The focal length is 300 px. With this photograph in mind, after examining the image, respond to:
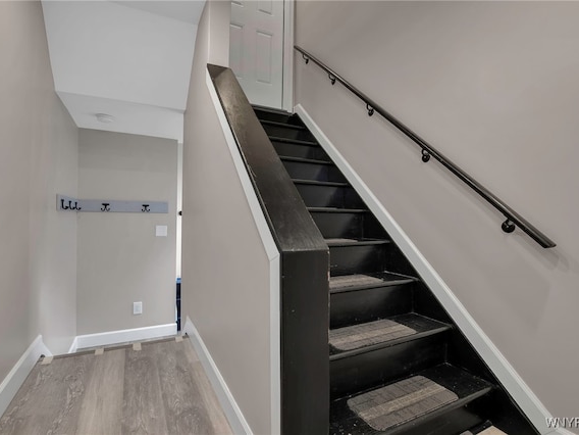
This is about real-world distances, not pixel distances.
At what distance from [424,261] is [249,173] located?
117cm

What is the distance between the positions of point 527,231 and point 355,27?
1837mm

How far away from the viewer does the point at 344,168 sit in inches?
92.3

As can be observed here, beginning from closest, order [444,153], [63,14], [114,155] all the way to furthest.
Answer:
[444,153], [63,14], [114,155]

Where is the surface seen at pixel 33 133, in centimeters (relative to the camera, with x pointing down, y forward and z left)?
(-49, 173, 150)

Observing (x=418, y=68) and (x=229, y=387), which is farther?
(x=418, y=68)

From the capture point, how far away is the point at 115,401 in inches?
56.9

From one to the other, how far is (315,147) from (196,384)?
6.39 ft

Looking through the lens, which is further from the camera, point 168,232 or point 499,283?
point 168,232

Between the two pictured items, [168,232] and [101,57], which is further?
[168,232]

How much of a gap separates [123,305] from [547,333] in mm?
3658

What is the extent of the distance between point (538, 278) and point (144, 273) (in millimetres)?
3531

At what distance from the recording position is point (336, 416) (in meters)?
1.17

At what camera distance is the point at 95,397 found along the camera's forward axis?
147 centimetres

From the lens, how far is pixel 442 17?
5.46 ft

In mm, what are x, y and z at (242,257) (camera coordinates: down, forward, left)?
(160, 1200, 189)

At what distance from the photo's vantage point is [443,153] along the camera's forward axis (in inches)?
65.6

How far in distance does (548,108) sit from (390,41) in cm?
107

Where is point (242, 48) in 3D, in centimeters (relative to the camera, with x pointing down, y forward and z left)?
(-165, 296, 47)

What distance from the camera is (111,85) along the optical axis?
92.6 inches

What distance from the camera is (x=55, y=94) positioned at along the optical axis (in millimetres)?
2248

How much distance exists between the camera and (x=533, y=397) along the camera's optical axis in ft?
4.25

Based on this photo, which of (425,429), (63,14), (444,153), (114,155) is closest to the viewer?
(425,429)
